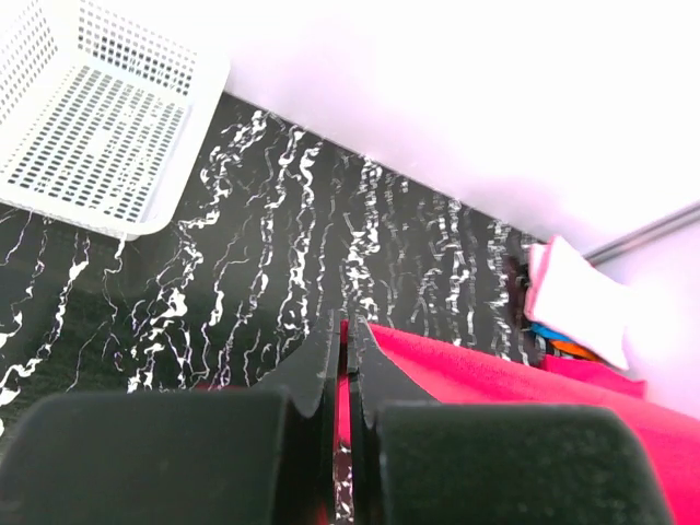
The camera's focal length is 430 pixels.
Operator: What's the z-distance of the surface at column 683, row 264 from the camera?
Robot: About 89.8 centimeters.
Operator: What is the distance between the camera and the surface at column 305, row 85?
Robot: About 73.3 centimeters.
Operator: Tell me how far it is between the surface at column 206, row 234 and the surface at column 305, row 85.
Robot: About 31.5 centimeters.
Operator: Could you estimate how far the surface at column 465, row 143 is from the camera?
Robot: About 81.3 centimeters.
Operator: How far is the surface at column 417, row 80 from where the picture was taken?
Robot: About 70.3 centimeters.
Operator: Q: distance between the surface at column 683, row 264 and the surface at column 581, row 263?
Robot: About 19.8 centimeters.
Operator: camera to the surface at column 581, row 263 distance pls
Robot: About 94.9 centimeters.
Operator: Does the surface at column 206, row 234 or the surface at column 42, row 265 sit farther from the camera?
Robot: The surface at column 206, row 234.
